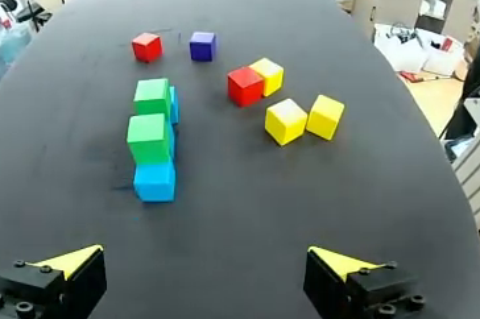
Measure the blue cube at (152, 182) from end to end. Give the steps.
Physical size ≈ 3.5 cm
Opposite edges: (133, 182), (174, 182)
Apparent size = 174 - 133 = 41 px
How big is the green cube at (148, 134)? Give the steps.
Physical size ≈ 4.1 cm
Opposite edges: (147, 114), (150, 163)
Apparent size = sqrt((150 - 147)^2 + (163 - 114)^2) = 49 px
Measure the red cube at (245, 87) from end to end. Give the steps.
Physical size ≈ 4.5 cm
Opposite edges: (245, 67), (245, 106)
Apparent size = 106 - 67 = 39 px
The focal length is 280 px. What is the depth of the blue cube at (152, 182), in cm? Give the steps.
Distance = focal length * physical size / apparent size = 280 * 3.5 / 41 = 23.9 cm
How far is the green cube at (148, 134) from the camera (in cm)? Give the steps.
Distance = focal length * physical size / apparent size = 280 * 4.1 / 49 = 23.4 cm
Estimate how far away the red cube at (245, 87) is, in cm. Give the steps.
Distance = focal length * physical size / apparent size = 280 * 4.5 / 39 = 32.3 cm
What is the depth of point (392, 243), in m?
0.201
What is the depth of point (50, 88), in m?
0.371
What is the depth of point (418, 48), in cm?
143.4
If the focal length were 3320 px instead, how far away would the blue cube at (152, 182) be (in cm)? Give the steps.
Distance = focal length * physical size / apparent size = 3320 * 3.5 / 41 = 283.4 cm
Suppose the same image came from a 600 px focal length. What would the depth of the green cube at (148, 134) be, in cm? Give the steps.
Distance = focal length * physical size / apparent size = 600 * 4.1 / 49 = 50.2 cm
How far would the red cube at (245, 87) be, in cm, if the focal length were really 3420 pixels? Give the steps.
Distance = focal length * physical size / apparent size = 3420 * 4.5 / 39 = 394.6 cm
